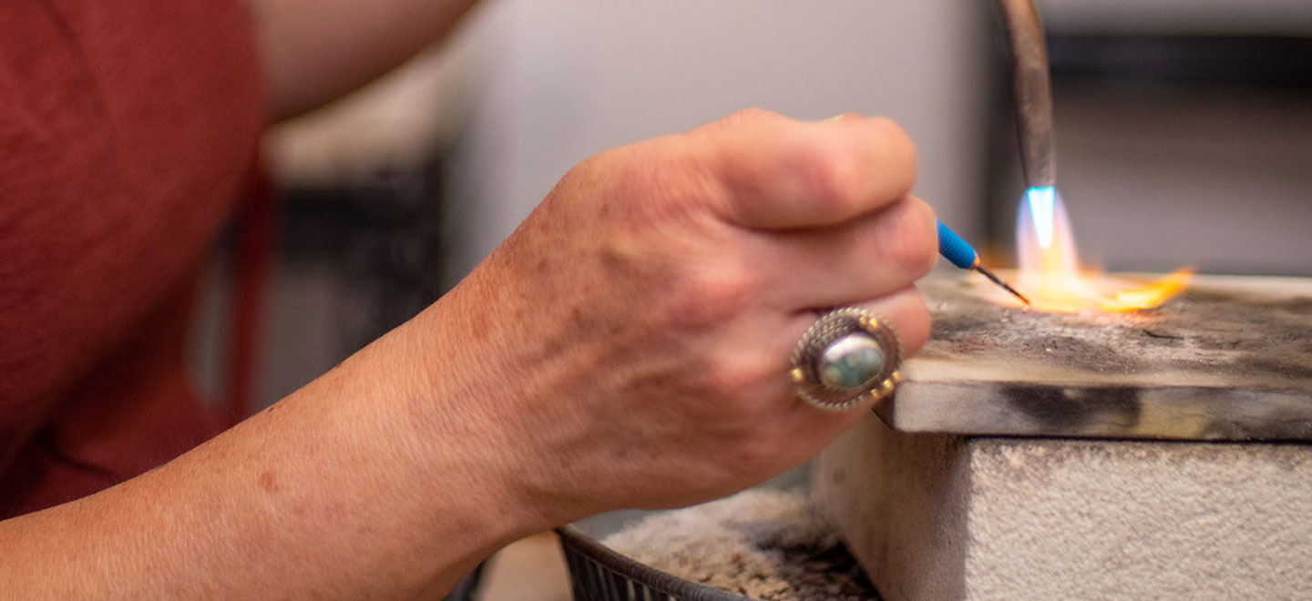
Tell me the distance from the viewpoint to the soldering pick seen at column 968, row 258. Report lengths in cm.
31.6 cm.
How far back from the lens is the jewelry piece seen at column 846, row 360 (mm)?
258 mm.
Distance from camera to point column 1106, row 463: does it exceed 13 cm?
Yes.
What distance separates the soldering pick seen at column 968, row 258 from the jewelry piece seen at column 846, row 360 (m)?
0.073 m.
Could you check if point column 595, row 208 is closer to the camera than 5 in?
No.
